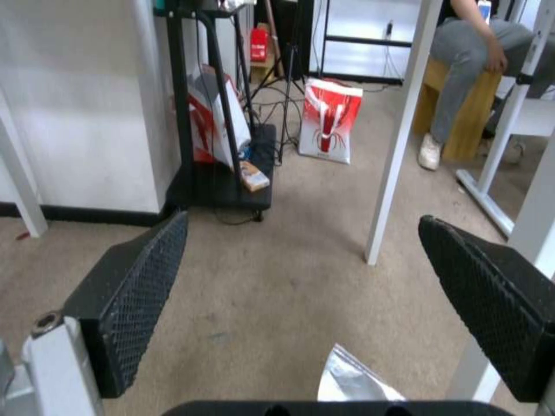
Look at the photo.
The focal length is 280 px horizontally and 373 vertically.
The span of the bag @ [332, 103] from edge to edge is 26 cm.
